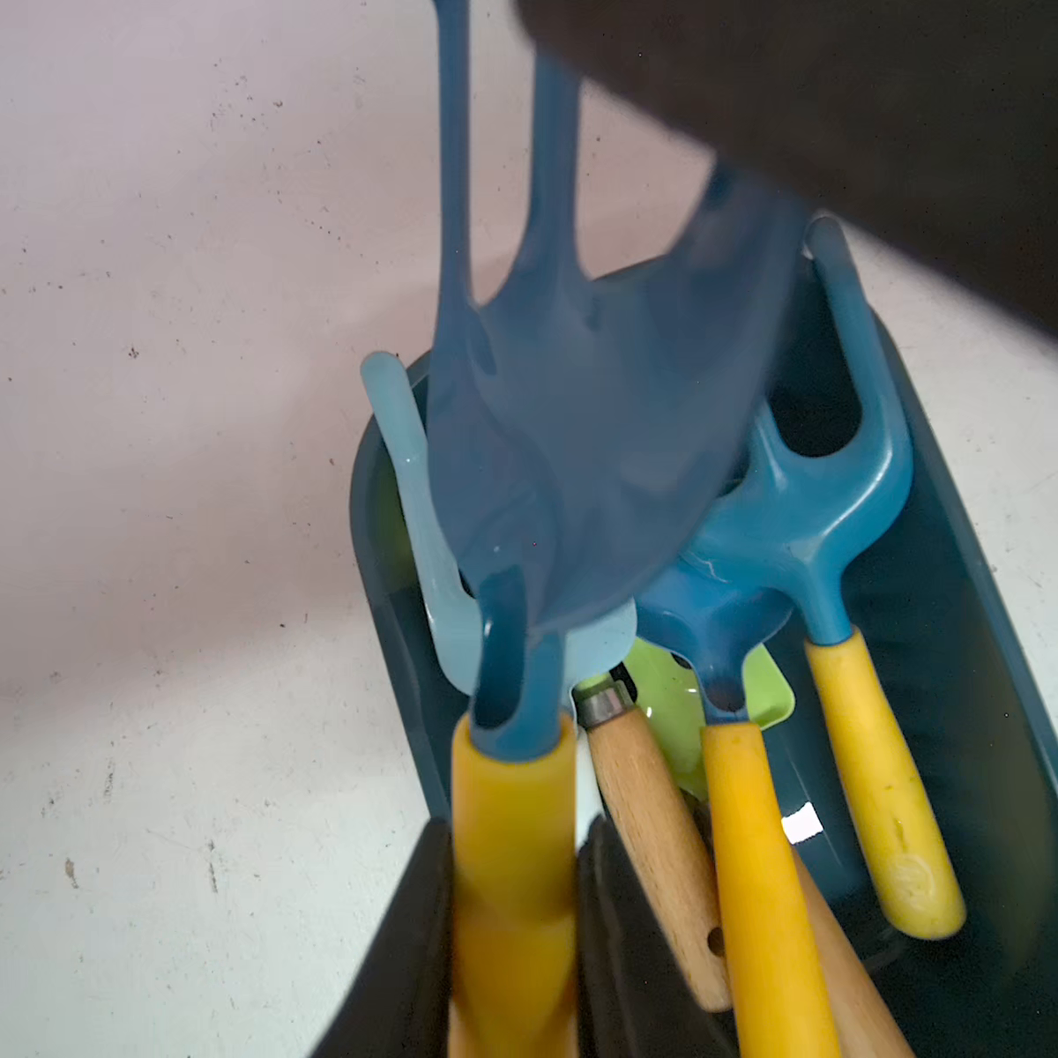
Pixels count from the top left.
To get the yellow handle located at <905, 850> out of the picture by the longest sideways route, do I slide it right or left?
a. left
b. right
a
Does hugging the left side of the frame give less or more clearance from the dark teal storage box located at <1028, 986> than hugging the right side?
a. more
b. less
a
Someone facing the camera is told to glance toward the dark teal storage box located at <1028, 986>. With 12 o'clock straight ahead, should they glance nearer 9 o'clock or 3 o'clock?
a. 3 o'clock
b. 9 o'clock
b
